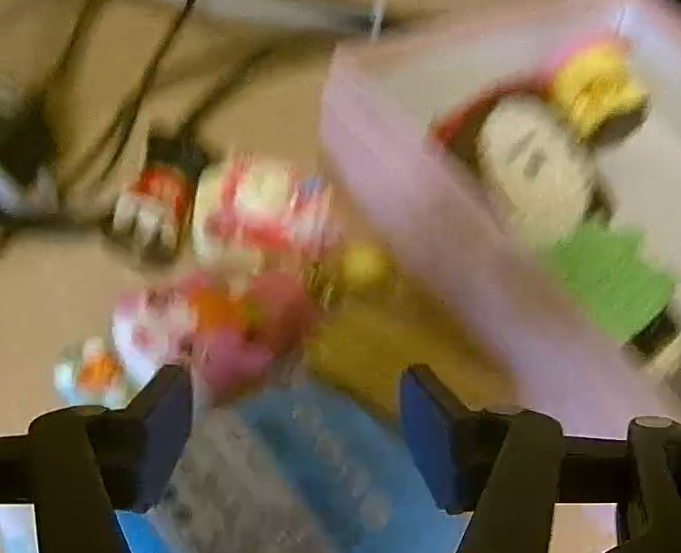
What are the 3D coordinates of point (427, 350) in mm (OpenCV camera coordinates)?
(29, 25, 228)

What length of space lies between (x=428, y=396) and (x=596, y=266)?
0.450ft

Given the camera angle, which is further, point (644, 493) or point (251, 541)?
point (251, 541)

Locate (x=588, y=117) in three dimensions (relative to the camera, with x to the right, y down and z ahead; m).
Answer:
(0.119, -0.074, 0.303)

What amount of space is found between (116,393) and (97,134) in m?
0.162

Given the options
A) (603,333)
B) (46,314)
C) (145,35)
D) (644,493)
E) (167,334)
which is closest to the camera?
(644,493)

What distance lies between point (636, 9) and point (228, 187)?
0.809 ft

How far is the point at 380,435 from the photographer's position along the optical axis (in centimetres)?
18.9

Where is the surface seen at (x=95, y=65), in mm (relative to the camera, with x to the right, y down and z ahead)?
(-120, -102, 306)

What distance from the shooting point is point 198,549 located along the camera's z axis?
0.137 m

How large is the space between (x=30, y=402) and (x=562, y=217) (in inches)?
7.98

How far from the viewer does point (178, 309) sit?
217 mm

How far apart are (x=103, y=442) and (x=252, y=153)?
233mm

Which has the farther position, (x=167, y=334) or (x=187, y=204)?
(x=187, y=204)

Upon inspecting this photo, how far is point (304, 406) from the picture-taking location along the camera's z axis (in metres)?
0.182

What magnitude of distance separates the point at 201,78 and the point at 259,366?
7.06 inches

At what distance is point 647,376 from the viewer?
0.170 meters

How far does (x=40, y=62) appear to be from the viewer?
0.956 feet

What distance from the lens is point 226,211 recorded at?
0.855ft

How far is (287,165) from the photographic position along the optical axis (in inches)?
12.30

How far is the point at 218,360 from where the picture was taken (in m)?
0.212

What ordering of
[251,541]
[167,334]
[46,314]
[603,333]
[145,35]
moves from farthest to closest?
[145,35] → [46,314] → [167,334] → [603,333] → [251,541]
